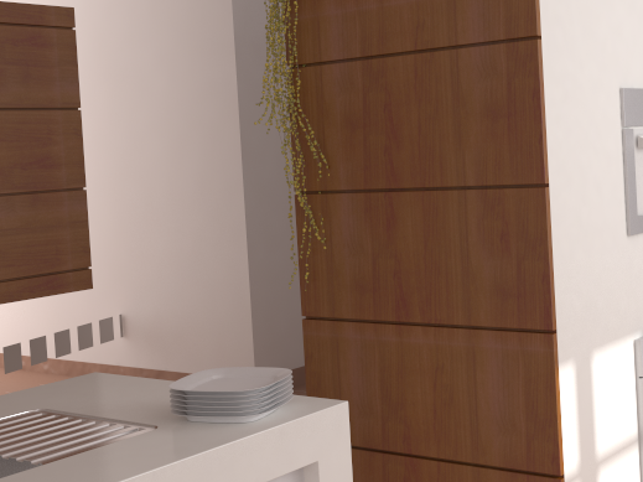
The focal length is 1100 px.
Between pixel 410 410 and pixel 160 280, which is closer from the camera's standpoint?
pixel 410 410

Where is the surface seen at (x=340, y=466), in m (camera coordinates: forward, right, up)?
(2.31, 0.04, -0.47)

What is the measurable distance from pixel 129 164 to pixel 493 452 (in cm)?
396

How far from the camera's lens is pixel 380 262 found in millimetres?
3321

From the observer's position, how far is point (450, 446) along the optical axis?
3228mm

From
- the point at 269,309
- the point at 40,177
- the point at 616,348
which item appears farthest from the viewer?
the point at 269,309

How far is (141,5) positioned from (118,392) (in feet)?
13.8

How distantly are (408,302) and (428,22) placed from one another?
2.71 feet

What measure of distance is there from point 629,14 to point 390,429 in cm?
149

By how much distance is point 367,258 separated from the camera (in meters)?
3.35

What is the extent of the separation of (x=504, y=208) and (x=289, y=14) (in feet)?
3.14

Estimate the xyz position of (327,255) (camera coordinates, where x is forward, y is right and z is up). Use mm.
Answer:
(3451, 20, -46)

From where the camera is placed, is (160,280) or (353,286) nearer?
(353,286)

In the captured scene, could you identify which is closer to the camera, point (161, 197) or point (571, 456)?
point (571, 456)

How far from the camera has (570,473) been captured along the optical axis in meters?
3.05

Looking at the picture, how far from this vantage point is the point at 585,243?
3.12 m

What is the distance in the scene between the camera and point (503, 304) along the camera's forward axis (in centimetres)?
306

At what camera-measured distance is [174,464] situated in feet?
6.41

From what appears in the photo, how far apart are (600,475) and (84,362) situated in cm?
446

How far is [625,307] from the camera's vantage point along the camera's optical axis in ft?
10.9

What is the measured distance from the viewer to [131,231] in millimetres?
6631

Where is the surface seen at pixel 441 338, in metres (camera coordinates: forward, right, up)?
(3.21, 0.35, -0.28)

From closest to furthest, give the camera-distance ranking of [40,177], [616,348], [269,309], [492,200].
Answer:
[492,200], [616,348], [40,177], [269,309]
